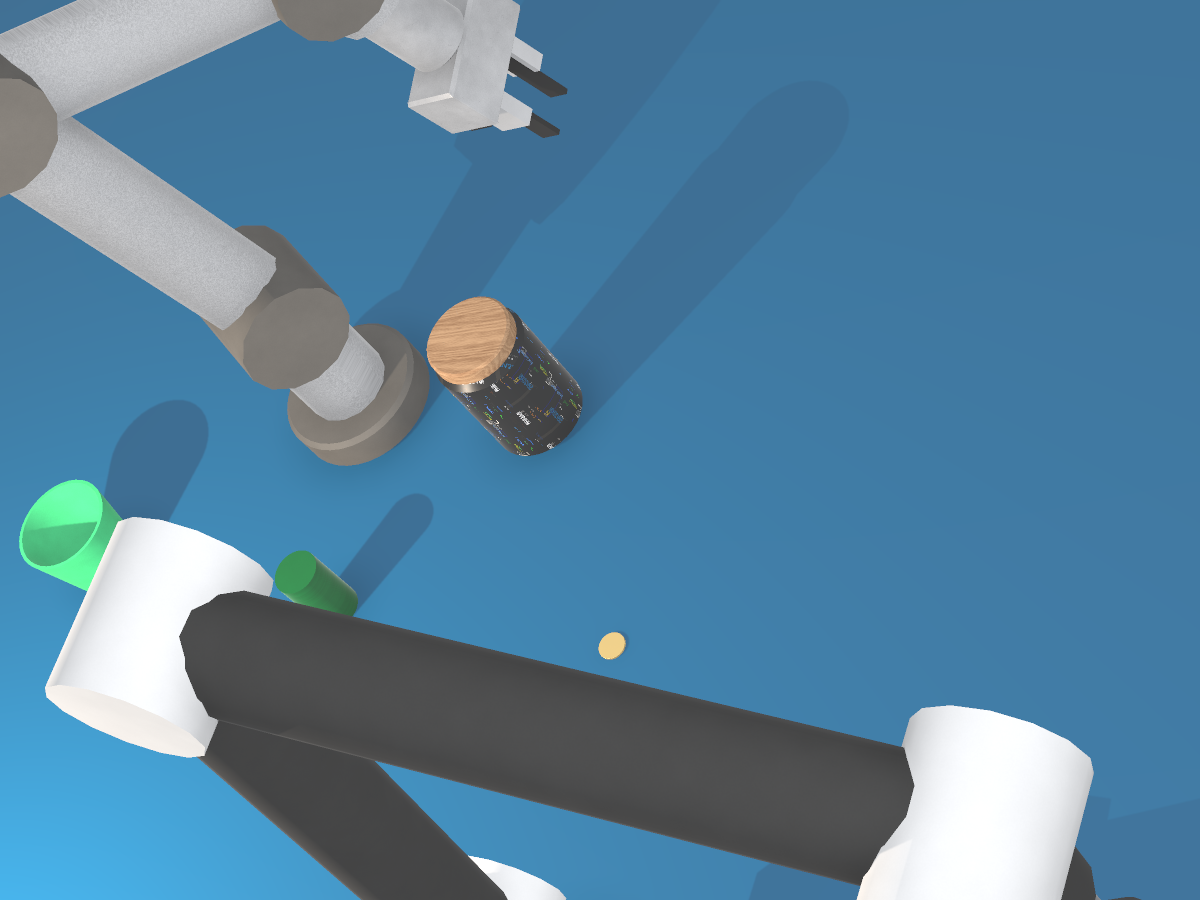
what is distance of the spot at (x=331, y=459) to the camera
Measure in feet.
6.8 feet

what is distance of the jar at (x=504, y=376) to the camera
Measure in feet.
6.2 feet

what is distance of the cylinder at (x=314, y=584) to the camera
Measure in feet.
6.4 feet

